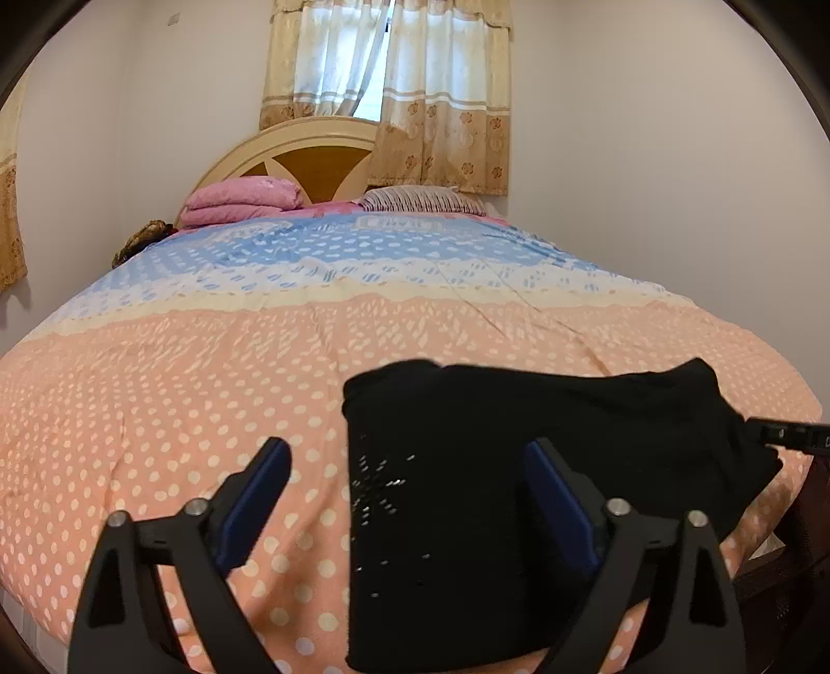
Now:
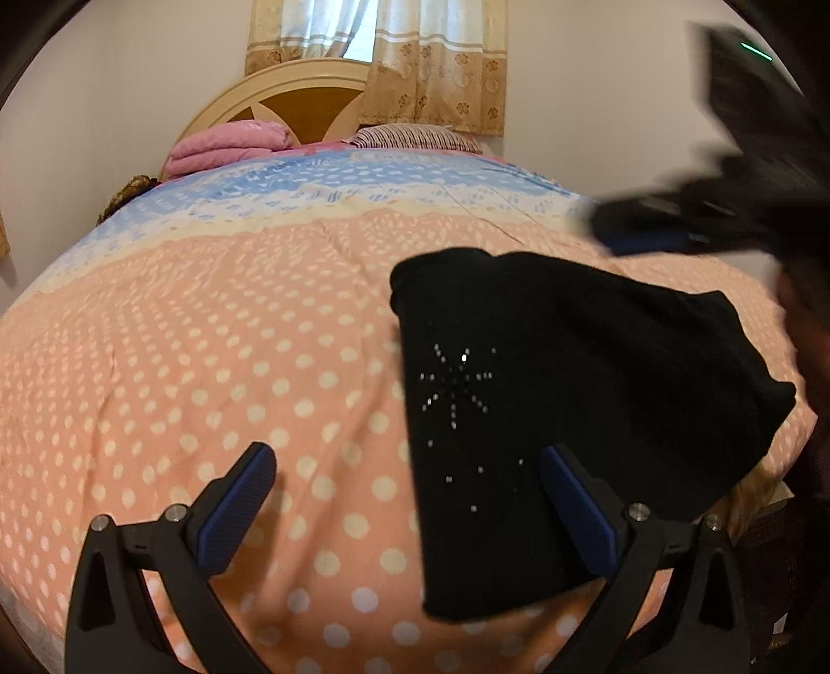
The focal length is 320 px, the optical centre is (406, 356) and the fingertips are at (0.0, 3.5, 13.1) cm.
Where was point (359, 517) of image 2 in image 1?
[305, 586]
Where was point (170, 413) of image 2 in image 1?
[170, 487]
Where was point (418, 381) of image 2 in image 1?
[353, 486]
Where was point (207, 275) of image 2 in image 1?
[207, 354]
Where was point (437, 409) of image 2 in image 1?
[358, 511]
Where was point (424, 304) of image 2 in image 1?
[360, 419]
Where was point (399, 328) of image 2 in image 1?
[347, 437]
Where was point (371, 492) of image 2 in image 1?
[316, 570]
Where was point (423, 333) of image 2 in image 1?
[357, 444]
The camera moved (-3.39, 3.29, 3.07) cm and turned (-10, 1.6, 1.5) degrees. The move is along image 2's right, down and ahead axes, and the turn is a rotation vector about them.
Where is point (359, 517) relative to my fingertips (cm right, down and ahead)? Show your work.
In image 1: (305, 586)
Lens distortion: too large to triangulate
Depth by eye ≈ 11.2 cm
Right of the camera ≈ -1.8 cm
Down from the camera ≈ 6.3 cm
Offset = (right, down, depth) - fingertips = (-1.8, 6.3, 11.2) - (0.0, 3.5, 13.1) = (-1.8, 2.8, -1.9) cm
Would closing now pinch that exact spot? no
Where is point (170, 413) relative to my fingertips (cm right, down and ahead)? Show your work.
In image 1: (170, 487)
Lens distortion: too large to triangulate
Depth by eye ≈ 13.8 cm
Right of the camera ≈ -12.9 cm
Down from the camera ≈ 3.1 cm
Offset = (right, down, depth) - fingertips = (-12.9, 3.1, 13.8) - (0.0, 3.5, 13.1) = (-12.9, -0.4, 0.7) cm
Would closing now pinch that exact spot? no
